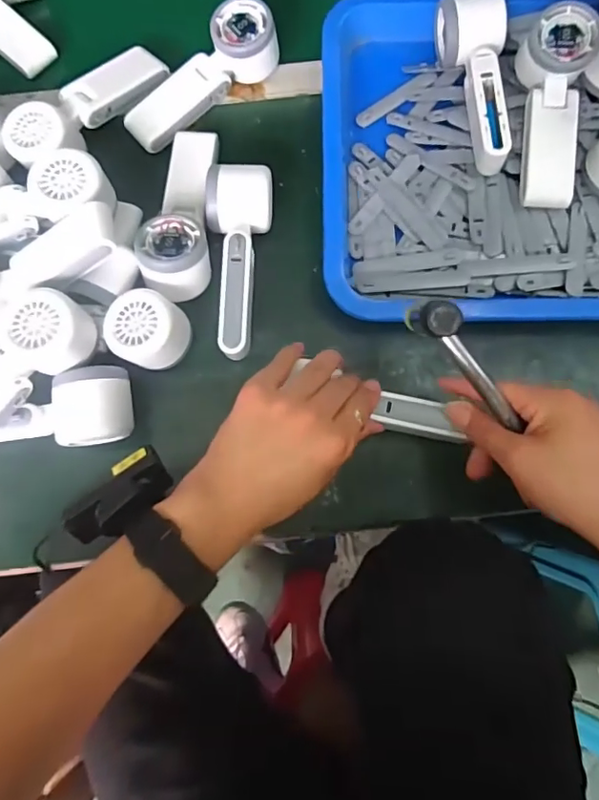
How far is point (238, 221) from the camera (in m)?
0.42
